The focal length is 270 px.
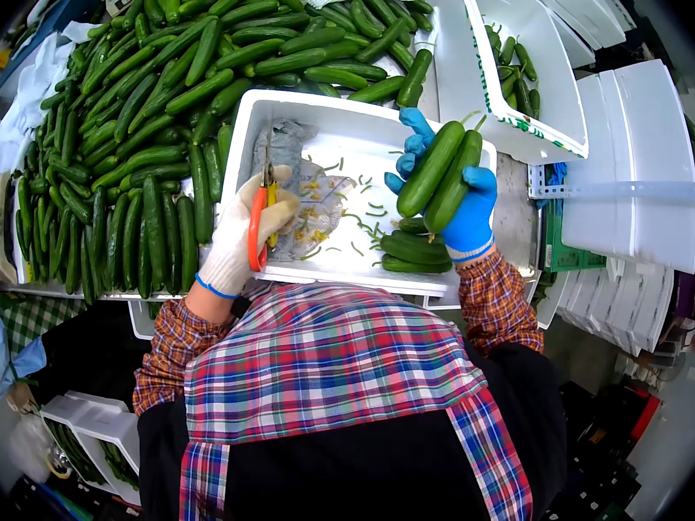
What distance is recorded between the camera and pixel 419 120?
0.27 m

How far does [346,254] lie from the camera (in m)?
0.47

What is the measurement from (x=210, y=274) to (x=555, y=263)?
749 mm

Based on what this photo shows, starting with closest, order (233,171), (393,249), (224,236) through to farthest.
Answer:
(224,236) → (233,171) → (393,249)

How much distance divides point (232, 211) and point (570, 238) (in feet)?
2.49

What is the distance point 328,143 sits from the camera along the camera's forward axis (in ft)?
1.45

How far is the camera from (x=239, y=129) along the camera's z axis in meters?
0.32

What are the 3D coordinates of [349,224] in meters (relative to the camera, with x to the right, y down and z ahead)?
(0.003, -0.063, 0.465)

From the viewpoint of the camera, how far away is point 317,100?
0.34 m

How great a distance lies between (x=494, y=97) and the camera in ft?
1.01

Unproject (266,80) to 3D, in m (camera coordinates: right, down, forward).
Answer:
(-0.143, -0.326, 0.386)

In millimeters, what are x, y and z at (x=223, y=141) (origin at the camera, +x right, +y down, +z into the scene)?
(-187, -183, 347)

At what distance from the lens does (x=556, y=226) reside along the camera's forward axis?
52.5 cm

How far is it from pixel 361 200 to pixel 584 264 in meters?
0.68

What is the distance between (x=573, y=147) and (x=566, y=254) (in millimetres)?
334

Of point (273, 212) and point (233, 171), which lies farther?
point (233, 171)

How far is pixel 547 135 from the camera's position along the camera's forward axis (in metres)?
0.33

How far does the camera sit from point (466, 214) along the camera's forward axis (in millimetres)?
294

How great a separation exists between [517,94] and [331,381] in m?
0.68

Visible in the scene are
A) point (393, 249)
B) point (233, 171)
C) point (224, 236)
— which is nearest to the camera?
point (224, 236)

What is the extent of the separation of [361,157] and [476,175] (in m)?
0.25

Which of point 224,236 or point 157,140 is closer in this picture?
point 224,236
